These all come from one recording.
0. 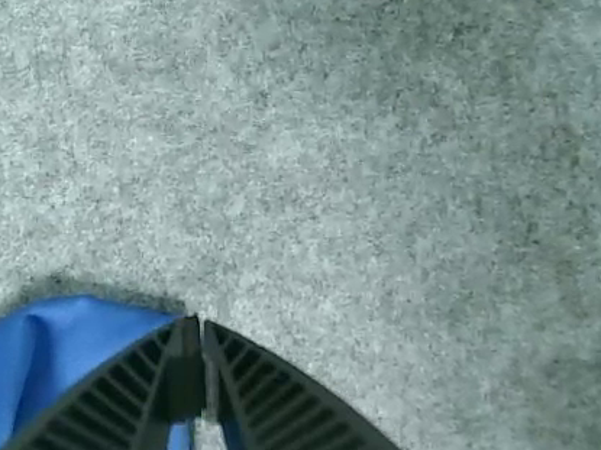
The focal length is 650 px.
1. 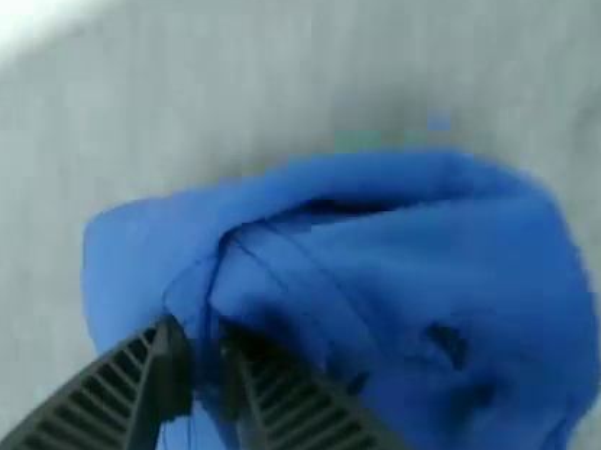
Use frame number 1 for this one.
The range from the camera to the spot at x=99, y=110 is 38.8cm.
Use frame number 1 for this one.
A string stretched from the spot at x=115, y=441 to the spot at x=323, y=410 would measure 3.2cm.
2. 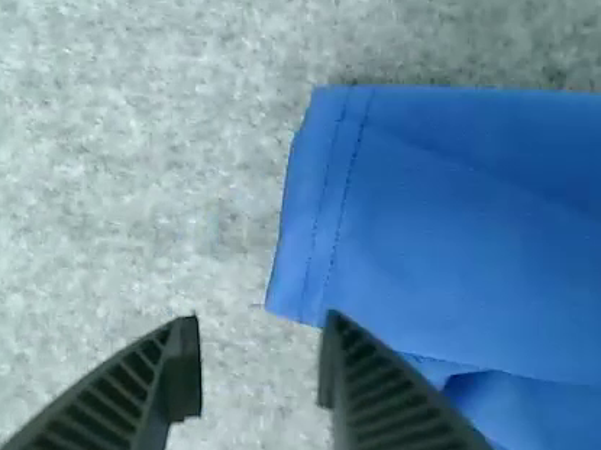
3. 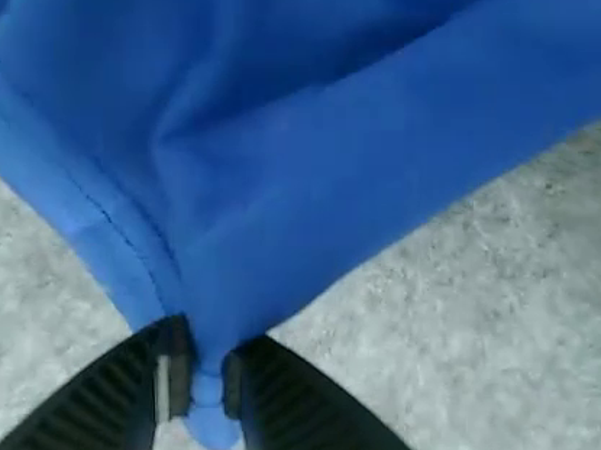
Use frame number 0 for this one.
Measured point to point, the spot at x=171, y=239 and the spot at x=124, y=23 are 7.9cm apart.
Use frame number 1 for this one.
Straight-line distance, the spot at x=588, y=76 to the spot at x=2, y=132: 33.5cm.
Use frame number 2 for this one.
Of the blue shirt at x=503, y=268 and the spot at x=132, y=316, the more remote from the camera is the spot at x=132, y=316.
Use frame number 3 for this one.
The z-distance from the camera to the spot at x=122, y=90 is 14.3cm.
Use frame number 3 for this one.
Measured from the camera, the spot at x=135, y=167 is 14.9cm away.
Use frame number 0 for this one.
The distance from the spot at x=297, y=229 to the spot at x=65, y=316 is 9.0cm.
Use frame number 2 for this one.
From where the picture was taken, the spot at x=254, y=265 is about 21.8cm away.
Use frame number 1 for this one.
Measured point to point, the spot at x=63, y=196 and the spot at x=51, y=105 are 6.5cm apart.
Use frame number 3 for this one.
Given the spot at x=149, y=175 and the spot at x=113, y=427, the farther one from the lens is the spot at x=149, y=175.
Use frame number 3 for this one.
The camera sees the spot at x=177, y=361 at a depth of 11.8cm.
